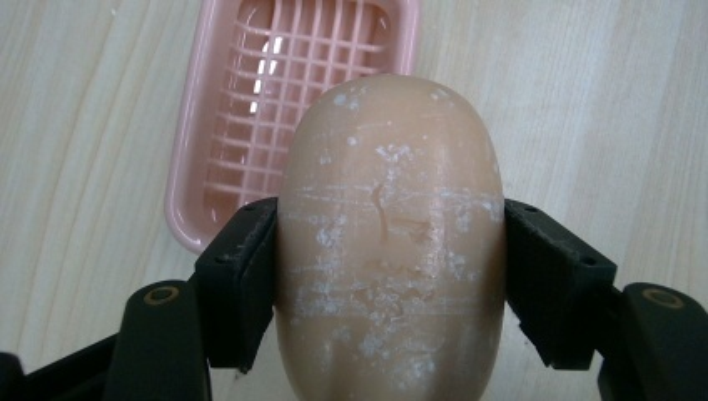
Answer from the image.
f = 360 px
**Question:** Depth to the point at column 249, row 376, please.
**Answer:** 16.5 centimeters

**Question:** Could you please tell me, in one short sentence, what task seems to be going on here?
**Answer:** The gripper seems to be moving a bar of soap to or from a pink dish.

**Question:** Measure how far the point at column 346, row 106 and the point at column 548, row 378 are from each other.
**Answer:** 15.8 centimeters

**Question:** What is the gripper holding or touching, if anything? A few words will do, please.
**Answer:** A peach oval bar of soap

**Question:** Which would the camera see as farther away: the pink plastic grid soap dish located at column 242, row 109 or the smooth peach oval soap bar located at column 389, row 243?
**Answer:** the pink plastic grid soap dish

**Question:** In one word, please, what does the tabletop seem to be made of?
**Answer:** Wood

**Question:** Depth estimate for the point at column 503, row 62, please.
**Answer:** 16.7 centimeters

